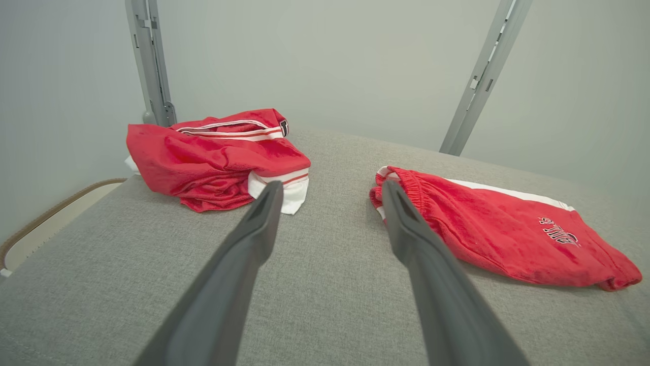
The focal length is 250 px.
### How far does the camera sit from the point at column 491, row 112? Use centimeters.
It's about 75.7 centimeters away.

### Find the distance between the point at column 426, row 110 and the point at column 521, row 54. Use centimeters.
roughly 28.4 centimeters

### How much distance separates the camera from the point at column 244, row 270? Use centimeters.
Around 6.8 centimeters.

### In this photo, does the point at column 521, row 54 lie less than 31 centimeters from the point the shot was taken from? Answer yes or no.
no

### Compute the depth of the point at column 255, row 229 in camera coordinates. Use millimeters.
Roughly 77 millimeters.

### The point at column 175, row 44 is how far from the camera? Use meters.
The point at column 175, row 44 sits about 0.783 meters away.

